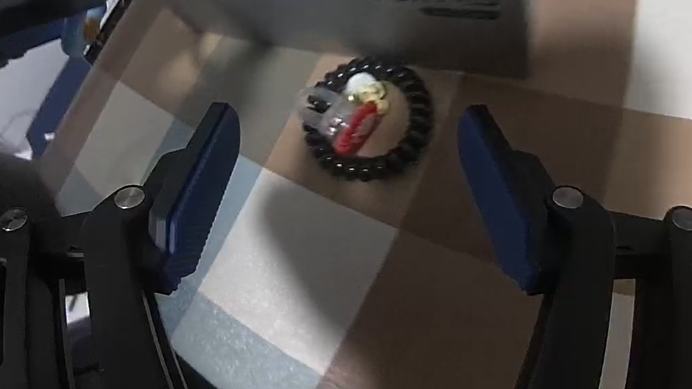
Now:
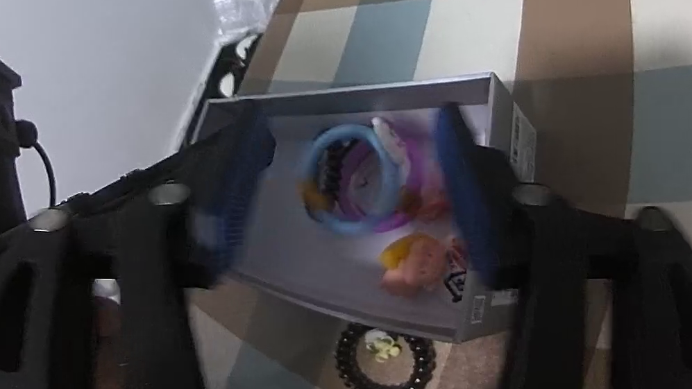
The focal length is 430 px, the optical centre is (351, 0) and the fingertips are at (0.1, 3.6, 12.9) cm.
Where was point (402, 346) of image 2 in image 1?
[392, 96]
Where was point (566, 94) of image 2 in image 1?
out of view
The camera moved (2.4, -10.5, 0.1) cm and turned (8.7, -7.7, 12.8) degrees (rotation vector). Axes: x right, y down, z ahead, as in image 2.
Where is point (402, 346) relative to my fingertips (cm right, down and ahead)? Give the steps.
In image 1: (392, 96)
Lens distortion: too large to triangulate
Depth by eye ~ 15.2 cm
Right of the camera ~ 2.4 cm
Down from the camera ~ 16.4 cm
From the fingertips = (right, down, depth) - fingertips = (2.4, 16.4, 15.2) - (0.1, 3.6, 12.9) = (2.3, 12.8, 2.3) cm
Between the fingers? no
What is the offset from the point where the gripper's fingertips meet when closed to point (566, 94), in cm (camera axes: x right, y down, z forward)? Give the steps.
In image 1: out of view, so can't triangulate
Depth by eye ~ 18.4 cm
Right of the camera ~ 10.3 cm
Down from the camera ~ 4.5 cm
From the fingertips = (right, down, depth) - fingertips = (10.3, 4.5, 18.4) - (0.1, 3.6, 12.9) = (10.2, 0.9, 5.5) cm
Between the fingers? no
